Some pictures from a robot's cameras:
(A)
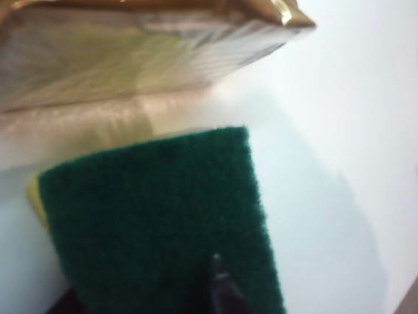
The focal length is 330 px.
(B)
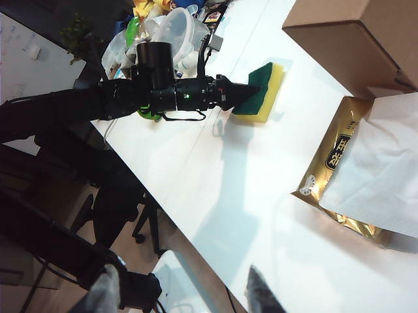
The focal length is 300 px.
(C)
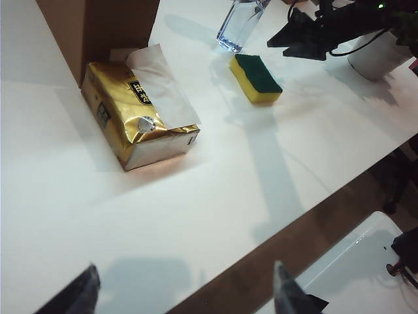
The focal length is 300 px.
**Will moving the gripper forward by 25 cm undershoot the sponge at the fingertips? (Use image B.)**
Yes

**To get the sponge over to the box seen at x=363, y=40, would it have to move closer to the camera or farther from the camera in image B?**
Closer

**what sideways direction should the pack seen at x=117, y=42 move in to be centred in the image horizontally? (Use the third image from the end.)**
Right

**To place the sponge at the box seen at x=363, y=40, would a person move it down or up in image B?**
Up

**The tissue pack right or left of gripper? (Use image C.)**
Left

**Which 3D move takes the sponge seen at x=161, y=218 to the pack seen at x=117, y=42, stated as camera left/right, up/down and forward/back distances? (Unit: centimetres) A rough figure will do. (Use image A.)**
Left: 1 cm; up: 4 cm; back: 1 cm

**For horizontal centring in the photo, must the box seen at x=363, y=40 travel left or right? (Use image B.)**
Left

